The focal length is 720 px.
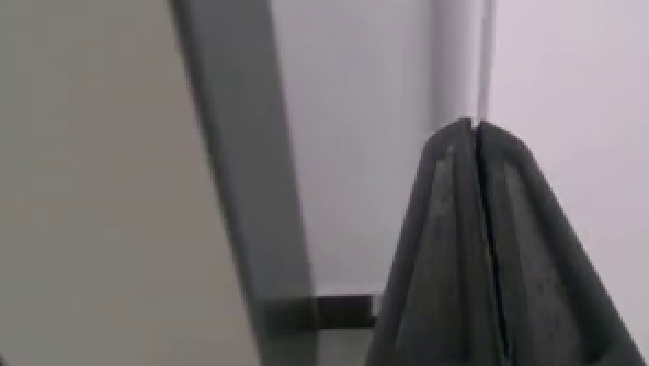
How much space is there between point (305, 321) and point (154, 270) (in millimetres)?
334

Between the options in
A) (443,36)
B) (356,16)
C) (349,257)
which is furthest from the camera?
(349,257)

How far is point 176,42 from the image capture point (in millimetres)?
423

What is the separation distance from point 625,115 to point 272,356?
0.354 m

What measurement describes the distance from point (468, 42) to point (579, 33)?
65mm

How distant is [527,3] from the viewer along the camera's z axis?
1.283 ft

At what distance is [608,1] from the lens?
0.391m

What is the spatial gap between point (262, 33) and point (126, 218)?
0.201m

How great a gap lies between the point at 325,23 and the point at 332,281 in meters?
0.390

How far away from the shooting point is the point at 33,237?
54.5 centimetres

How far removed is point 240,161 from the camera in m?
0.524

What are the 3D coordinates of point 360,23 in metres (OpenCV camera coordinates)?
(0.036, -0.155, 0.710)

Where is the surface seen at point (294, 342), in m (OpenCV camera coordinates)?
(-0.030, 0.168, 0.771)

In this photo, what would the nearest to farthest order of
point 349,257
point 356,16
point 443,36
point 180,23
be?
point 180,23
point 443,36
point 356,16
point 349,257

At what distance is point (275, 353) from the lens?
2.095 feet

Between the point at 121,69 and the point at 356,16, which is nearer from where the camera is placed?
the point at 121,69

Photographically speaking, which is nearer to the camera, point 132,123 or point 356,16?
point 132,123

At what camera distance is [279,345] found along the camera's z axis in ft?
2.193

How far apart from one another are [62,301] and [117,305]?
0.041 meters

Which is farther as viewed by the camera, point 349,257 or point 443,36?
point 349,257

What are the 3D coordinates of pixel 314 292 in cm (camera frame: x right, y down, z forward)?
(-1.2, 14.8, 98.6)

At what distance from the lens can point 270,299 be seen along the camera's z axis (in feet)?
2.084

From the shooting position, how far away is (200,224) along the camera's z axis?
52.1cm
